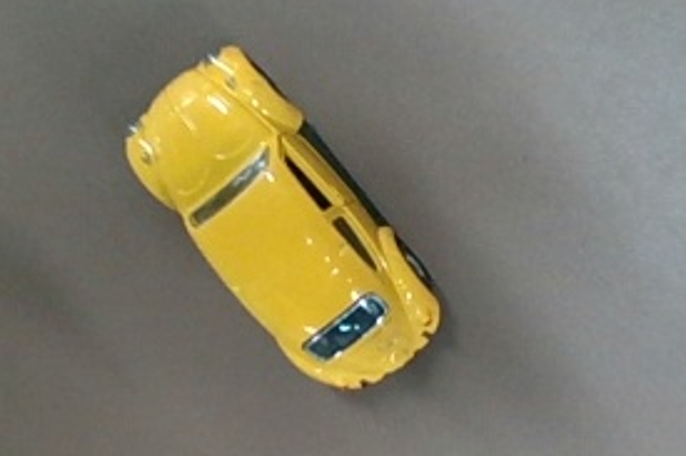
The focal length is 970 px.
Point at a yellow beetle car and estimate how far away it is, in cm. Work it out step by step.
Location: (225, 150)
Edge pixels: (170, 85), (403, 366)
Size in pixels = sqrt((403 - 170)^2 + (366 - 85)^2) = 365 px
Physical size ≈ 9.4 cm
Depth = focal length * physical size / size in pixels = 970 * 9.4 / 365 = 25.0 cm
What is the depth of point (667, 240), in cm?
27.3
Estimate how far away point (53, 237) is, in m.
0.295
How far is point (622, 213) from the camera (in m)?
0.273
